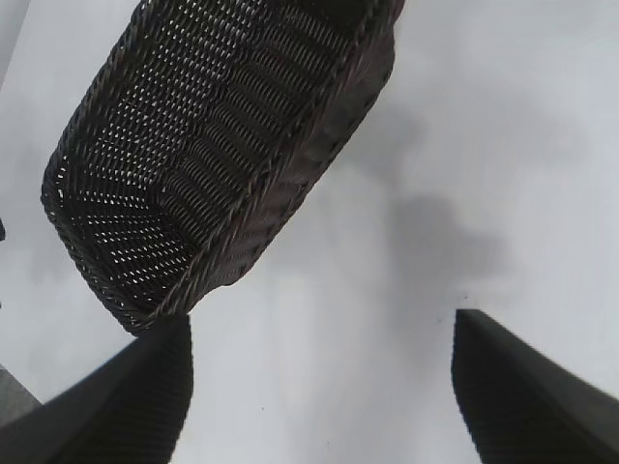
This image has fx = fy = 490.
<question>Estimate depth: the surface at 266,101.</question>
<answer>Approx. 34.4 cm.</answer>
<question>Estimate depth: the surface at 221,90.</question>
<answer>Approx. 36.3 cm.</answer>
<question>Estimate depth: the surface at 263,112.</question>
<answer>Approx. 34.4 cm.</answer>
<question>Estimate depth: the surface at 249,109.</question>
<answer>Approx. 35.0 cm.</answer>
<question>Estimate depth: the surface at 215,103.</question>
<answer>Approx. 36.4 cm.</answer>
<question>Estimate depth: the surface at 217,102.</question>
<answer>Approx. 36.4 cm.</answer>
